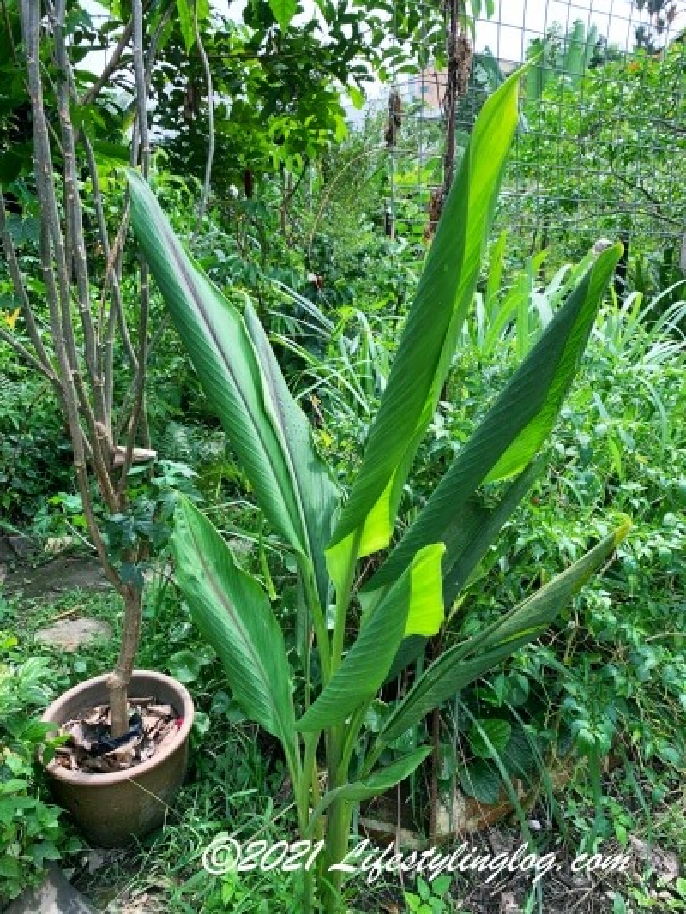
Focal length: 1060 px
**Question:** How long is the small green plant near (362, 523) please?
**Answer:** 1.42 metres.

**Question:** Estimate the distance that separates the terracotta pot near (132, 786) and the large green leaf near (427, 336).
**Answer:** 1.09 metres.

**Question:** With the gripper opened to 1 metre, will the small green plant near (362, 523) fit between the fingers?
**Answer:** Yes.

